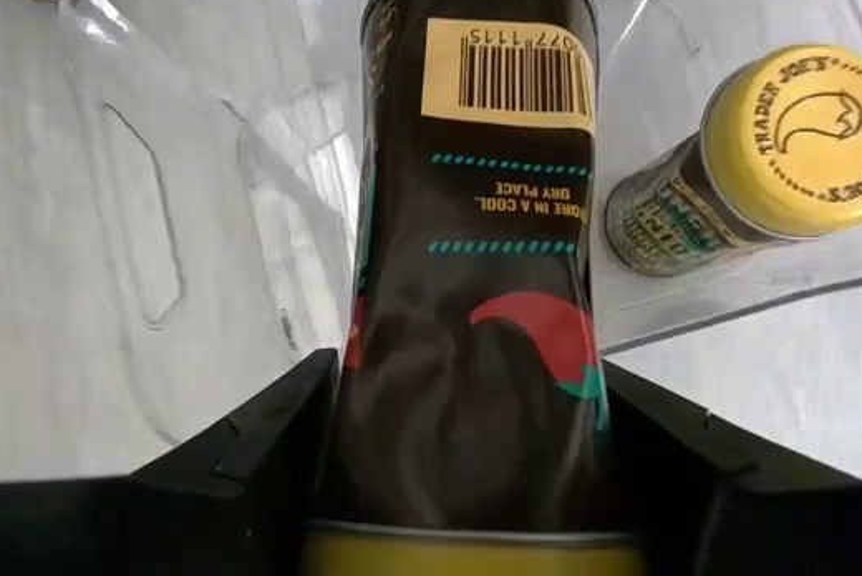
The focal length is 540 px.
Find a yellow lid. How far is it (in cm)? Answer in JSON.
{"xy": [809, 122], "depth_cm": 12.7}
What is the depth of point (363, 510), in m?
0.066
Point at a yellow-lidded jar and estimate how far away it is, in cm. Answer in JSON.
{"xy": [794, 166], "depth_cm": 12.6}
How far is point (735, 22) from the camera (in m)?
0.253
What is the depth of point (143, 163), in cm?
27.2
